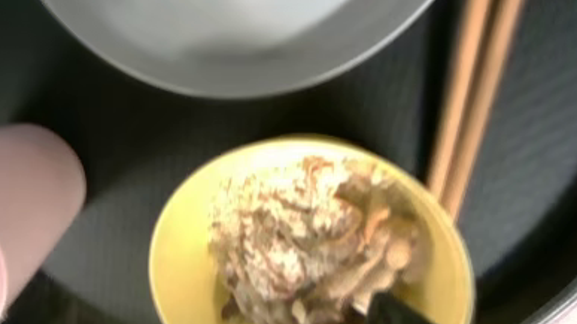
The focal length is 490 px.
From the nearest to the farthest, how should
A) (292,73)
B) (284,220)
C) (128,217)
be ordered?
(292,73)
(284,220)
(128,217)

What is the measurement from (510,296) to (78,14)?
0.734 feet

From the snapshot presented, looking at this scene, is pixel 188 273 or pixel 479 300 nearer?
pixel 188 273

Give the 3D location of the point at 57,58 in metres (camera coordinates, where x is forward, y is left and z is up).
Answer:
(0.215, 0.110, 0.049)

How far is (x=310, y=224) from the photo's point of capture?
0.695ft

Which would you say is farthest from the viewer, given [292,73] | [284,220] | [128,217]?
[128,217]

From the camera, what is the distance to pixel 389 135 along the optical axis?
0.213 metres

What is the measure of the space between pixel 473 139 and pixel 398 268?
5.9cm

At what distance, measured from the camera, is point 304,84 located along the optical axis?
7.38 inches

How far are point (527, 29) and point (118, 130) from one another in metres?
0.177

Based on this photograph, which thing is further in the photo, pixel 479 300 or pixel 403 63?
pixel 479 300

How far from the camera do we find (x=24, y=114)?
227 mm

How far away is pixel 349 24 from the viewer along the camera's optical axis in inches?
7.44

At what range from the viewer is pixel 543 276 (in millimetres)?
221

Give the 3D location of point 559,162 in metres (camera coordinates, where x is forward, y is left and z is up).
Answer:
(0.209, -0.106, 0.000)

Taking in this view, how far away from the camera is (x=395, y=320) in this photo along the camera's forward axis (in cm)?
8.4

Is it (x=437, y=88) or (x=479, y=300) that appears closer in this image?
(x=437, y=88)

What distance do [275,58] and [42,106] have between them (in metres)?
0.120

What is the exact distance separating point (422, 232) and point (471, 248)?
42mm

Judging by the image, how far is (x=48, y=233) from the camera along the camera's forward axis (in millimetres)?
190

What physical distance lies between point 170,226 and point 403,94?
0.108 m

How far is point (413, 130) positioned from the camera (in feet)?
0.693

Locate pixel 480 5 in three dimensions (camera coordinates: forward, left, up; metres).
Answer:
(0.179, -0.067, 0.055)
